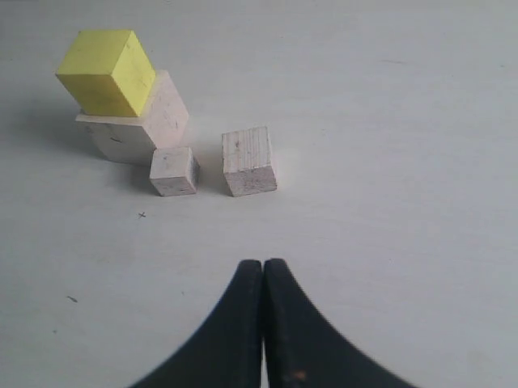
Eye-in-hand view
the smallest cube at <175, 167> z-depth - 16.5 in.
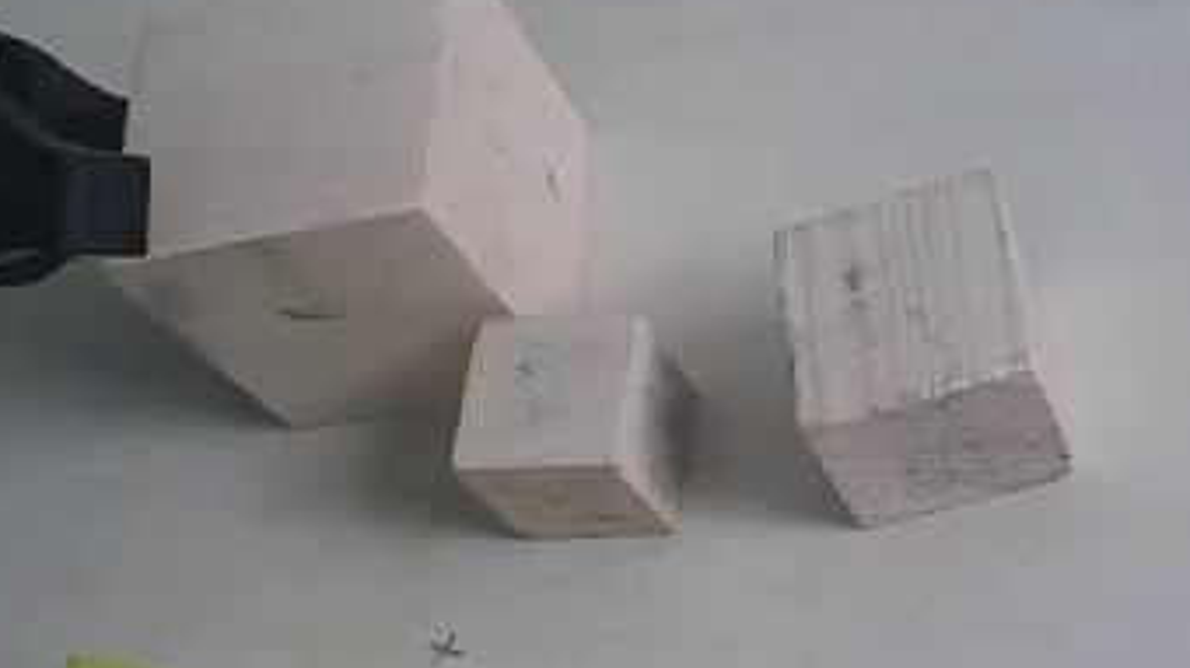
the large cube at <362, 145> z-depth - 14.7 in.
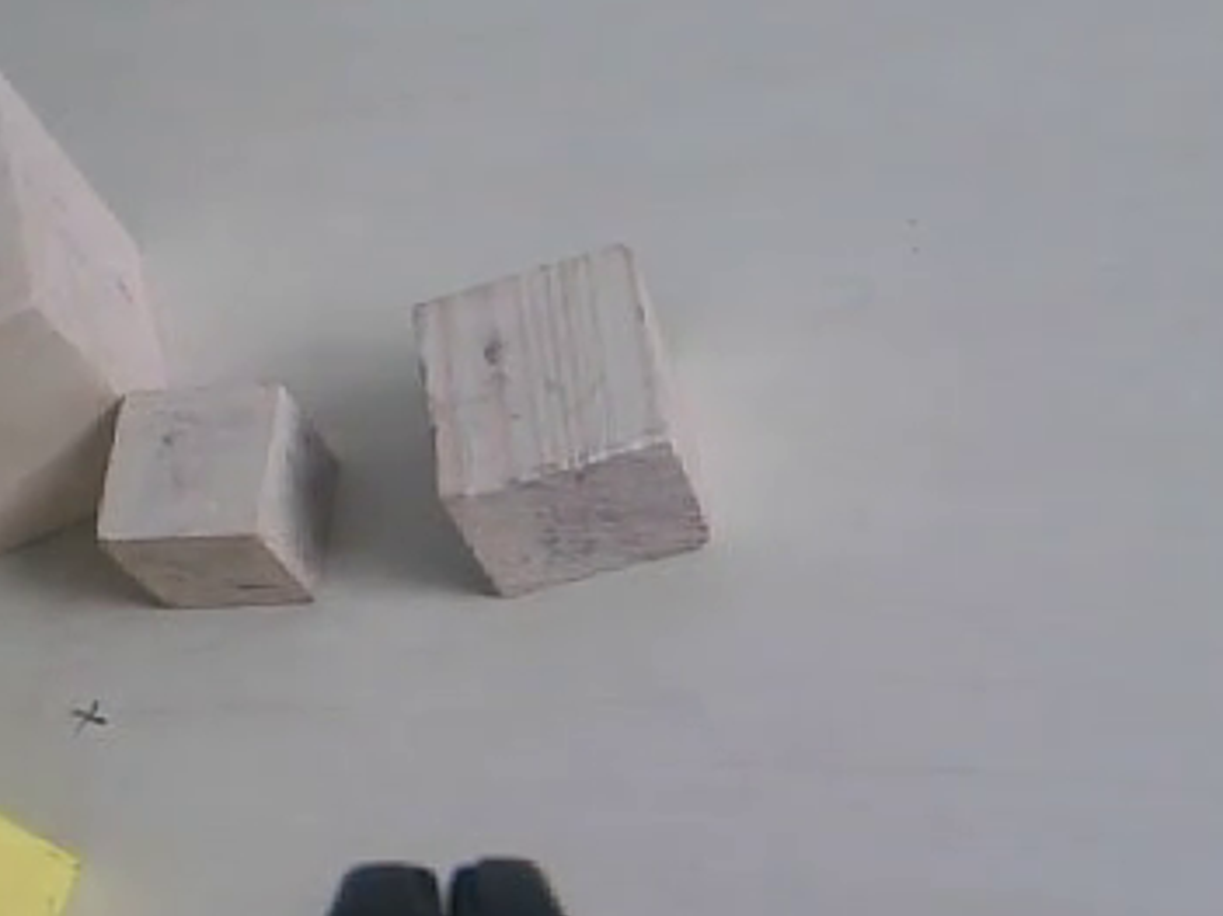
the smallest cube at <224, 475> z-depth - 15.0 in.
